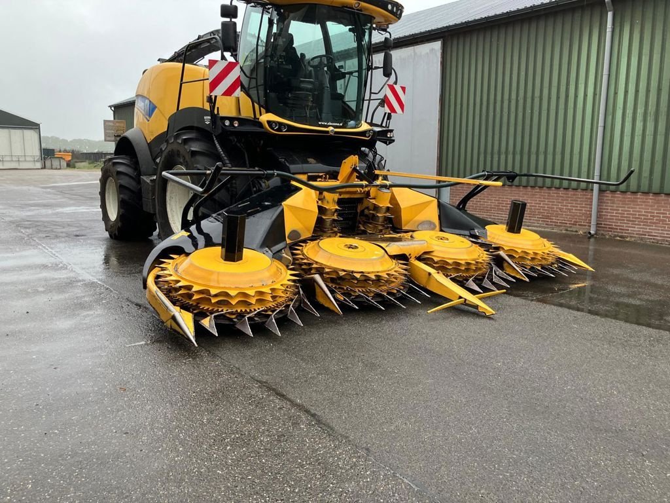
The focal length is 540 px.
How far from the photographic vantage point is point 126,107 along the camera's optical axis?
35812mm

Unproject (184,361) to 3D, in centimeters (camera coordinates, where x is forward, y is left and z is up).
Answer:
(348, 98, -72)

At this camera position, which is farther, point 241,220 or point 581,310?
point 581,310

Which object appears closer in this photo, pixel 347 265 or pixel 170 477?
pixel 170 477

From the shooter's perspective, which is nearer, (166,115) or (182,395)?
(182,395)

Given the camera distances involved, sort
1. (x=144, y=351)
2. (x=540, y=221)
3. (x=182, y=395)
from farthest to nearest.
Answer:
(x=540, y=221) > (x=144, y=351) > (x=182, y=395)

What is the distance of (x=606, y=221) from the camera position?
9500 millimetres

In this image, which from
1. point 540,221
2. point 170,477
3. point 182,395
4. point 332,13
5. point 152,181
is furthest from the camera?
point 540,221

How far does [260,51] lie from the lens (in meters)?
5.90

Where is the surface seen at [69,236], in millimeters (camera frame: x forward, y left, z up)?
(8758, 4338, 241)

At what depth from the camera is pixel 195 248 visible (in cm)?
421

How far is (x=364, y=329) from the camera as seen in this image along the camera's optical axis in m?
4.16

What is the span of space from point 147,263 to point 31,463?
6.97 ft

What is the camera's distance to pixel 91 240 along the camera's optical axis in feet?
27.6

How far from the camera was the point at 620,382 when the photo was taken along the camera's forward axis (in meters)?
3.26

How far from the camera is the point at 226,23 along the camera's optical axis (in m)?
5.54

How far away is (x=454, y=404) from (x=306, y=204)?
8.13ft

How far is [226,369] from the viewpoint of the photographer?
336 cm

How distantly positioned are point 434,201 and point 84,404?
13.3 feet

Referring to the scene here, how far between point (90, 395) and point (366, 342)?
1.82 metres

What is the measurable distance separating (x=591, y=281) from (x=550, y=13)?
631 cm

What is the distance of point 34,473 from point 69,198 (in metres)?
16.5

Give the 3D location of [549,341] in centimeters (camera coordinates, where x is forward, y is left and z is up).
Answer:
(397, -159, -67)
